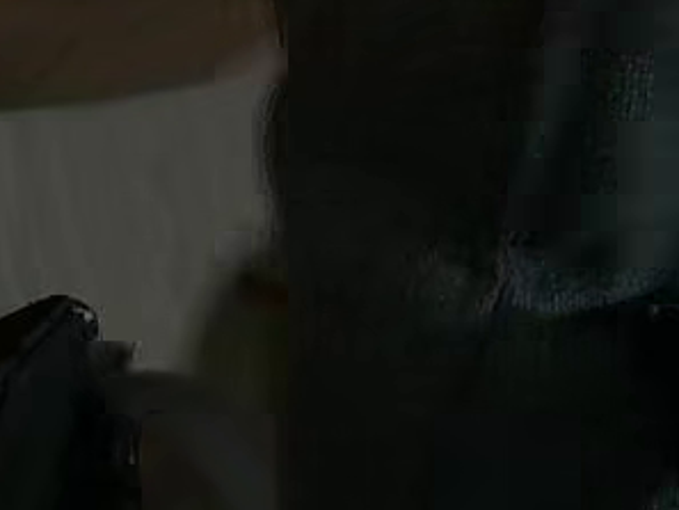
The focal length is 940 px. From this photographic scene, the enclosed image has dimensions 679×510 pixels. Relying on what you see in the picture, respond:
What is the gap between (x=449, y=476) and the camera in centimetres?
10.1

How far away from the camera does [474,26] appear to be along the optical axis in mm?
89

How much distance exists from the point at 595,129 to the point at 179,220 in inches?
26.13

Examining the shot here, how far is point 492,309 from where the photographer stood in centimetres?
9.5

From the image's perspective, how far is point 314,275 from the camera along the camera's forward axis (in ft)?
0.347

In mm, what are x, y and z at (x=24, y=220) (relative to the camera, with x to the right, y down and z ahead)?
(-207, -22, 609)

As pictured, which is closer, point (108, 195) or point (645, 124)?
point (645, 124)

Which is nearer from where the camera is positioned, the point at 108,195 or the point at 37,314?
the point at 37,314

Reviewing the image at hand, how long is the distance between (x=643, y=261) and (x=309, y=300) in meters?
0.036

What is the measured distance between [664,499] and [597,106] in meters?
0.044

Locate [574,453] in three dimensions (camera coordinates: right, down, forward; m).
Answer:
(0.025, 0.021, 0.101)

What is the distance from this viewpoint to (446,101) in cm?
9.3

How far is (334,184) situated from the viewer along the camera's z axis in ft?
0.337

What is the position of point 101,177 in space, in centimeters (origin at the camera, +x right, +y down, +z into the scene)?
(-17.0, -5.6, 66.7)

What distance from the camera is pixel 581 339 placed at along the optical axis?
0.099m

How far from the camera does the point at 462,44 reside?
9.0 centimetres

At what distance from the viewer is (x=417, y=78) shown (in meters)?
0.094

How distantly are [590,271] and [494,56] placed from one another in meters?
0.025

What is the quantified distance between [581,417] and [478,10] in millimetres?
43

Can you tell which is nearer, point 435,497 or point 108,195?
point 435,497

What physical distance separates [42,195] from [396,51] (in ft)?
1.856
